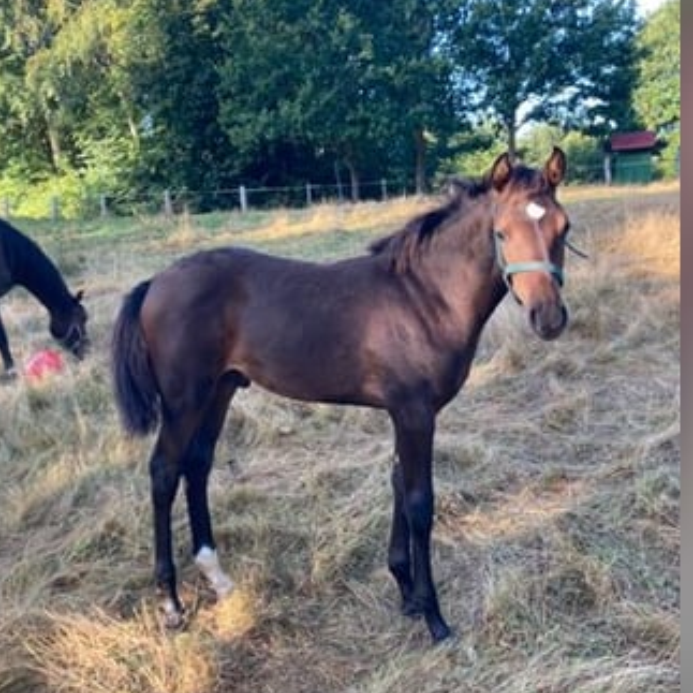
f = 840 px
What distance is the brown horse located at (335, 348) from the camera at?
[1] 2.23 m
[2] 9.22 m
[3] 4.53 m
[1]
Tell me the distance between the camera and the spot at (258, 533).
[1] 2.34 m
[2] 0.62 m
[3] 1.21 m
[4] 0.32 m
[1]
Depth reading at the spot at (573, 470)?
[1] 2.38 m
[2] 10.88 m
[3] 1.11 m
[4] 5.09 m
[1]
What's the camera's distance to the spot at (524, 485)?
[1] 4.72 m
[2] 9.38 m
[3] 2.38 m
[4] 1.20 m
[3]
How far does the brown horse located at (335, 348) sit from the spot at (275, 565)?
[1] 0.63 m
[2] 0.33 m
[1]
